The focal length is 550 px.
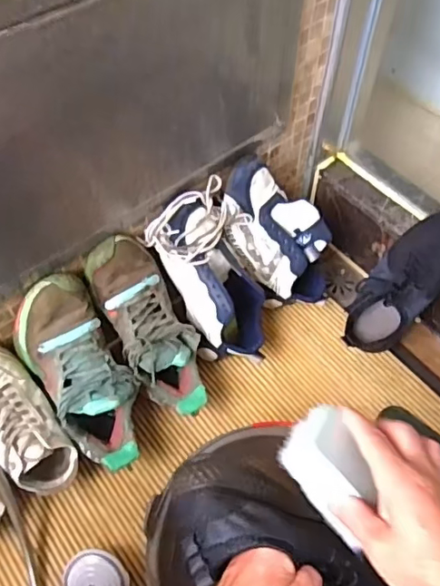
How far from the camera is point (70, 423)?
29.19 inches

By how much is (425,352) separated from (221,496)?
569 mm

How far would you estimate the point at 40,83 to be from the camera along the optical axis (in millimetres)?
512

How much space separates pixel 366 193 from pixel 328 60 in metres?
0.235

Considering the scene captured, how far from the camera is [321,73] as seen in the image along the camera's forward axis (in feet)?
2.705

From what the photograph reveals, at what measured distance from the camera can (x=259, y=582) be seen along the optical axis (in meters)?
0.453

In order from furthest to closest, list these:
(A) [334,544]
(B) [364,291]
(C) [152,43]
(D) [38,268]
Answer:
(B) [364,291] → (D) [38,268] → (C) [152,43] → (A) [334,544]

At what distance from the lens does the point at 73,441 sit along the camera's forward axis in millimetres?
748

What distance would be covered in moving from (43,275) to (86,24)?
12.71 inches

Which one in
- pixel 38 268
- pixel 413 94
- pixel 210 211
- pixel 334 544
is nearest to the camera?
pixel 334 544

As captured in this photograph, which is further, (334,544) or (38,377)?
(38,377)

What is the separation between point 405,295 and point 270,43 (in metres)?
0.406

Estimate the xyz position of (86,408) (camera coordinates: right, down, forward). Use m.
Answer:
(-0.169, 0.146, 0.707)

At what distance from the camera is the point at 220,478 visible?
515 millimetres

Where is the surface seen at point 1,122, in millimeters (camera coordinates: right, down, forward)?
(-207, -162, 514)

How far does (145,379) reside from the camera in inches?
30.73

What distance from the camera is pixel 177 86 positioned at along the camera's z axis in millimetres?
631

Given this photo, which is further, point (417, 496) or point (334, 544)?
point (334, 544)

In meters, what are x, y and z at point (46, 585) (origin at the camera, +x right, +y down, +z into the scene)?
(-0.229, 0.385, 0.745)

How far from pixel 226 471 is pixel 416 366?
0.526m

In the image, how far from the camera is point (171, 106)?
25.47 inches

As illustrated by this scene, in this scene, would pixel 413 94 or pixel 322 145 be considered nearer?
pixel 322 145

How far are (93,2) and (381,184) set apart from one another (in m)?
0.605
